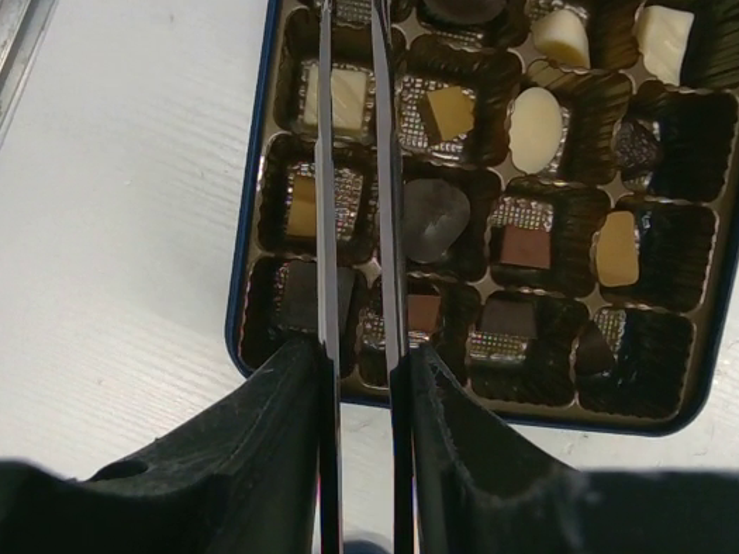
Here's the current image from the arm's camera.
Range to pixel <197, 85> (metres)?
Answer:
Estimated at 0.259 metres.
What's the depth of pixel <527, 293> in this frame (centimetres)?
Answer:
23.5 centimetres, roughly.
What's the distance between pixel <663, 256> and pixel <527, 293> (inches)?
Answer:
They're about 2.6 inches apart.
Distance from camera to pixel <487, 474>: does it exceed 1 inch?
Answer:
yep
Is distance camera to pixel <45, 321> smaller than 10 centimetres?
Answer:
nope
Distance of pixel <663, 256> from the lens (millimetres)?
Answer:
Somewhere near 252 millimetres.
